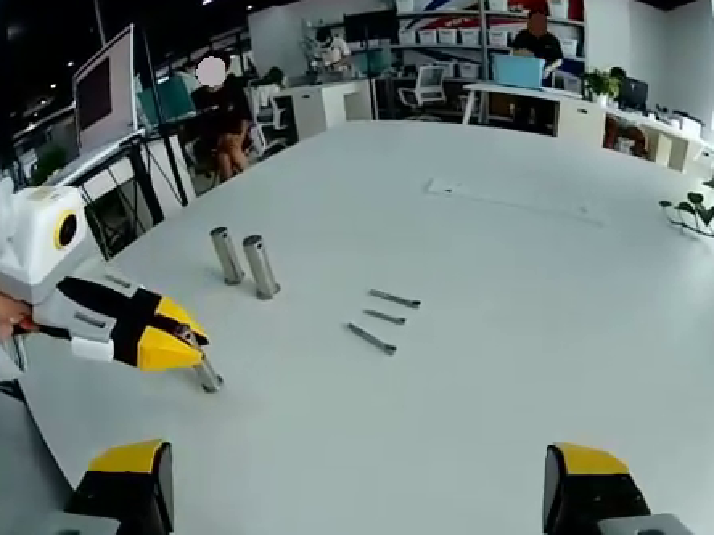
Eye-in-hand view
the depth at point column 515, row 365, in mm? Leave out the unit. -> 236
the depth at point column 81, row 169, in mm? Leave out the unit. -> 442
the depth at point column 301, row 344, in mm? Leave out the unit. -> 279
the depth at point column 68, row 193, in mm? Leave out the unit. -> 160
